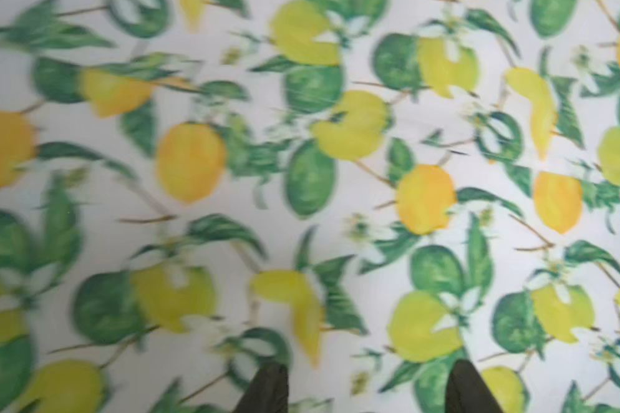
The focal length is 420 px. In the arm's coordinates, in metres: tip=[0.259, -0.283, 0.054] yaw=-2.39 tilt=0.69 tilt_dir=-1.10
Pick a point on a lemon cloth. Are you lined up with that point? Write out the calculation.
Lemon cloth: at (234, 67)
Going straight down, the gripper lands at: (330, 344)
Error right in the image ≈ -0.034 m
Error up in the image ≈ 0.085 m
Image right, in the arm's axes = (cos(yaw), sin(yaw)) = (cos(-2.39), sin(-2.39)) = (-0.731, -0.683)
Image up, in the arm's axes = (-sin(yaw), cos(yaw)) = (0.683, -0.731)
Move = error right × image right + error up × image up = -0.034 × (-0.731, -0.683) + 0.085 × (0.683, -0.731) = (0.083, -0.039) m
Goal = tip + move = (0.259, -0.283) + (0.083, -0.039) = (0.342, -0.322) m
Length of the move = √(0.083² + (-0.039)²) = 0.092 m
Lined up (within 0.02 m)? 0.092 ≥ 0.02, so no
